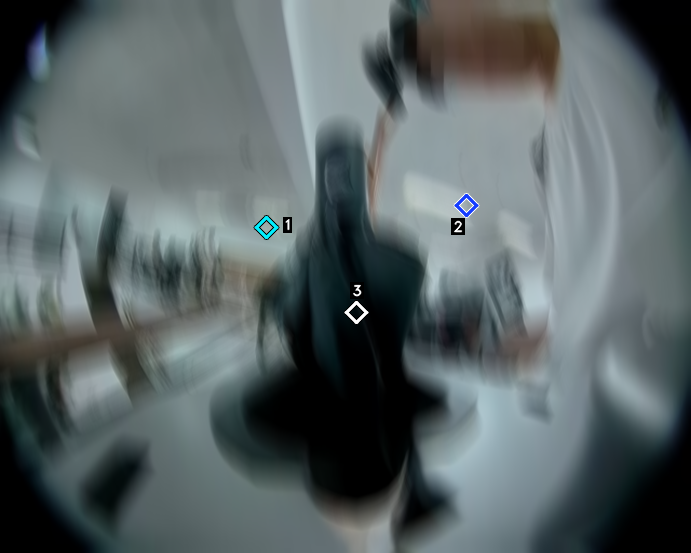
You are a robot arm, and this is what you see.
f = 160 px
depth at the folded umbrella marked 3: 8 cm
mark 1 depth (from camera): 649 cm
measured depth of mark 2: 348 cm
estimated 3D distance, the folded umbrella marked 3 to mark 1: 755 cm
